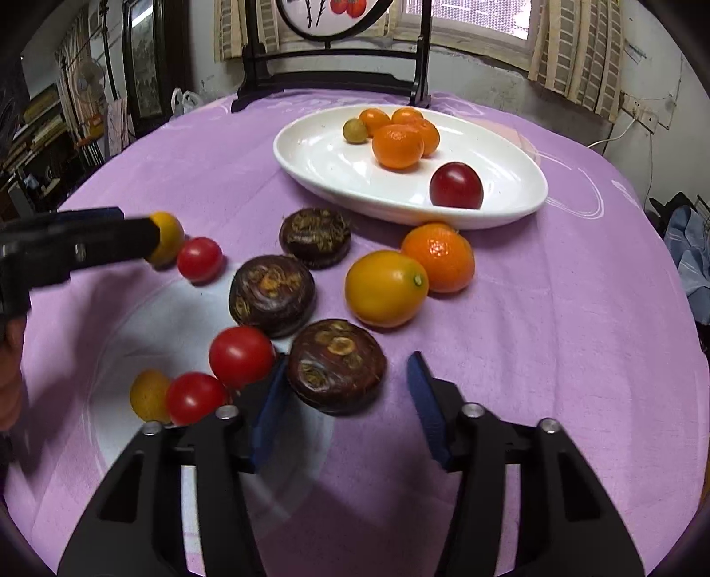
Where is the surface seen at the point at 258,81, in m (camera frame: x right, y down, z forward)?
(-0.195, -0.439, 0.427)

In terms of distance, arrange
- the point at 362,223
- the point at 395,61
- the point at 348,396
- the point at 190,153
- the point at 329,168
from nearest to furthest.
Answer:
1. the point at 348,396
2. the point at 362,223
3. the point at 329,168
4. the point at 190,153
5. the point at 395,61

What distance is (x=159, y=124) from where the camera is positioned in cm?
107.5

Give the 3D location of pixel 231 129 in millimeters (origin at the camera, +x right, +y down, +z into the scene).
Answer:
(-177, -238, 324)

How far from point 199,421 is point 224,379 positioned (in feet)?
0.123

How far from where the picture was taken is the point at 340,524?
8.1cm

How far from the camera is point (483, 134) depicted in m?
0.262

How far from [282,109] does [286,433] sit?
0.449m

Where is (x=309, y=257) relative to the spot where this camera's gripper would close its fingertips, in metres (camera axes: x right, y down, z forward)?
(-0.025, -0.056, 0.026)

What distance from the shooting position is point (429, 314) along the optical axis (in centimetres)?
14.4

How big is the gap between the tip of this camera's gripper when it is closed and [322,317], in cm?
3.1

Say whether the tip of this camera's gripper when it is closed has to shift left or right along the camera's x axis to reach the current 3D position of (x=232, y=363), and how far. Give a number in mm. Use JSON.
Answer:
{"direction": "left", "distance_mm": 50}

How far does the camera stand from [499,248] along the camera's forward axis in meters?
0.176

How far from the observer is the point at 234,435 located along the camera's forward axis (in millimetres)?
68

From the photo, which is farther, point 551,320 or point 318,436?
point 551,320

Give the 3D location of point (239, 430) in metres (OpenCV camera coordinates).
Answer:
(-0.034, 0.043, 0.071)

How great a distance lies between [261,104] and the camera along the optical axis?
421 mm

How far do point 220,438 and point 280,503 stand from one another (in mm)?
54

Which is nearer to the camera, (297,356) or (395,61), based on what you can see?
(297,356)

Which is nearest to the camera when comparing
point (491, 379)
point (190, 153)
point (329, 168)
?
point (491, 379)

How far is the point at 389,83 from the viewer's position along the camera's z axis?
360 millimetres

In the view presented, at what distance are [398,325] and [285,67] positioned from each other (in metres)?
1.321

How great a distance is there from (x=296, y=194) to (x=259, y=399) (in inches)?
6.73

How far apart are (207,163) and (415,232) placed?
25.8 cm

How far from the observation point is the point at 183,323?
139 millimetres

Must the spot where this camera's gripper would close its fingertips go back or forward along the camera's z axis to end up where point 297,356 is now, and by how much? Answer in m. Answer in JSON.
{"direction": "back", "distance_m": 0.023}
